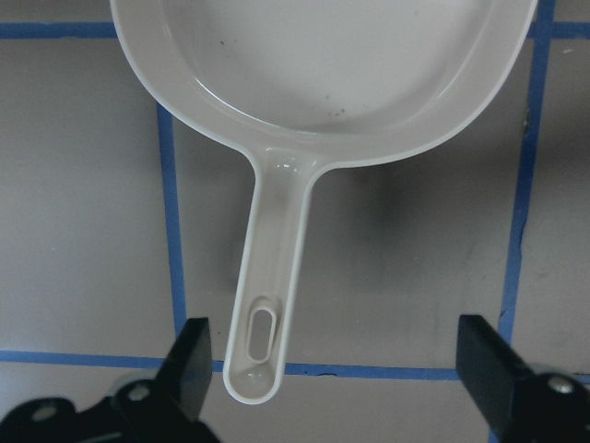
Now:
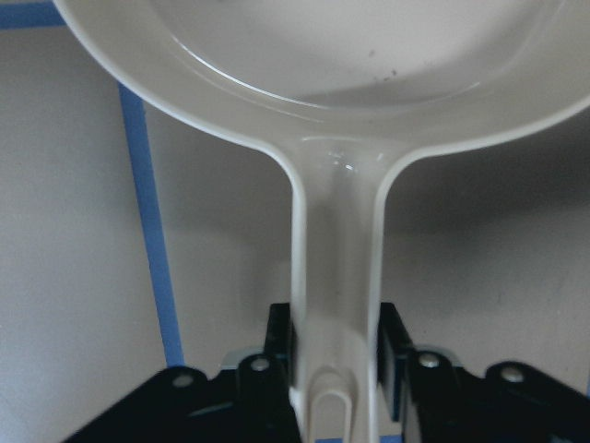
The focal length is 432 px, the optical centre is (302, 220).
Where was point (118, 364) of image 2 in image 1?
[135, 285]
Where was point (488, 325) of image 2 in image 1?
[414, 278]
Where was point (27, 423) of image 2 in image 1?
[63, 327]
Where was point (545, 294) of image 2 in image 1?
[458, 257]
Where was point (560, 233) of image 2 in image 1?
[469, 209]
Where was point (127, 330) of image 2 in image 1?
[144, 260]
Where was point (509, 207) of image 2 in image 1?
[429, 186]
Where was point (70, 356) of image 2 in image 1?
[101, 276]
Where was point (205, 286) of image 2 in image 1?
[203, 230]
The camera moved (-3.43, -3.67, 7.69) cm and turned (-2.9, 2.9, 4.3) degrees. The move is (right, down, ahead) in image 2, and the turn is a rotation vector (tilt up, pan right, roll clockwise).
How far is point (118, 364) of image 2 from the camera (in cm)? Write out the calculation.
Same point in image 1: (135, 285)
Lens distortion: small
With the camera's turn undone = (135, 285) rotated by (2.9, -2.9, -4.3) degrees = (115, 277)
Disparity in y = 277 − 364 = -87 px
Pixels from centre = 277 − 220 = 57 px
Depth = (focal length × move down − pixels from centre × move ahead) ÷ disparity = (432 × (-3.67) − 57 × 7.69) ÷ (-87) = (-1585.44 − 438.33) ÷ (-87) = -2023.77 ÷ (-87) = 23.3 cm
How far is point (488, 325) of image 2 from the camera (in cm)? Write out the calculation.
Same point in image 1: (414, 278)
Lens distortion: small
With the camera's turn undone = (414, 278) rotated by (2.9, -2.9, -4.3) degrees = (394, 248)
Disparity in x = 394 − 488 = -94 px
Pixels from centre = 394 − 302 = 92 px
Depth = (focal length × move right − pixels from centre × move ahead) ÷ disparity = (432 × (-3.43) − 92 × 7.69) ÷ (-94) = (-1481.76 − 707.48) ÷ (-94) = -2189.24 ÷ (-94) = 23.3 cm
